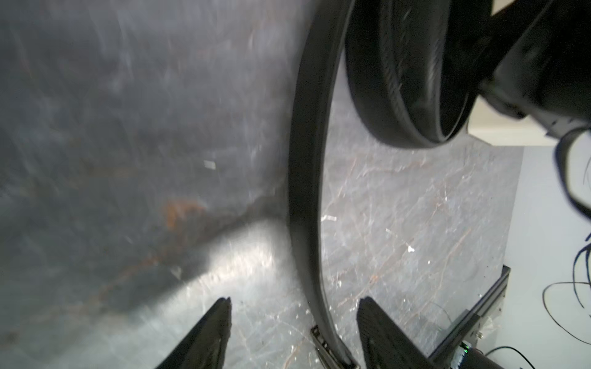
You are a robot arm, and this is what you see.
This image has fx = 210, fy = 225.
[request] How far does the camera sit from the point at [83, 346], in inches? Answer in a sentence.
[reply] Looking through the camera, the point at [83, 346] is about 3.5 inches away.
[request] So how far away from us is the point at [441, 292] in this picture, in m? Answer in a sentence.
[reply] Seen from the camera, the point at [441, 292] lies at a depth of 0.297 metres.
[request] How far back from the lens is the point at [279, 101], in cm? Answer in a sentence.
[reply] The point at [279, 101] has a depth from the camera of 12.0 centimetres.
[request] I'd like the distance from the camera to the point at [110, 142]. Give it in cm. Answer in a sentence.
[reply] In this image, the depth of the point at [110, 142] is roughly 8.3 centimetres.
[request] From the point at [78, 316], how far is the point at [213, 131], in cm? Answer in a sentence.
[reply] The straight-line distance between the point at [78, 316] and the point at [213, 131] is 9.3 centimetres.
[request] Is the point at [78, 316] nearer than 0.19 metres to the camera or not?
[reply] Yes
